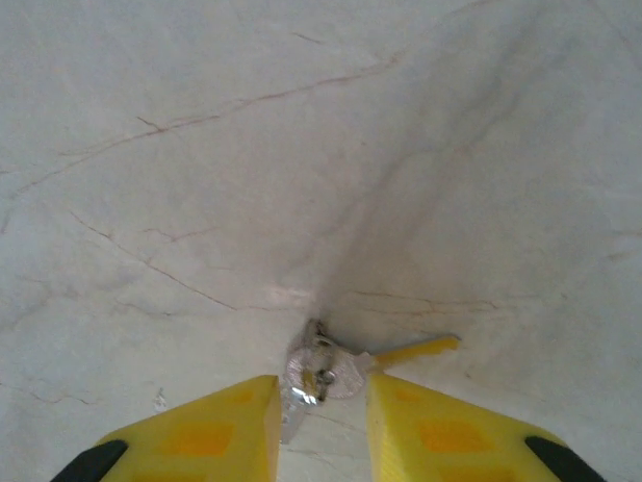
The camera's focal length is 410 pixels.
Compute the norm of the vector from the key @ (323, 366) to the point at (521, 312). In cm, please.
4.9
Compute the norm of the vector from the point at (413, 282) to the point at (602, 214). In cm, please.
3.9
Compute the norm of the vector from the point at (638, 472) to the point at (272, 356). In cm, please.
8.9
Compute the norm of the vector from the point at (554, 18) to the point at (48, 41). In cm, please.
11.8
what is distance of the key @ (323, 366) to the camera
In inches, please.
4.1
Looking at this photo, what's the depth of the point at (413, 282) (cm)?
9.3
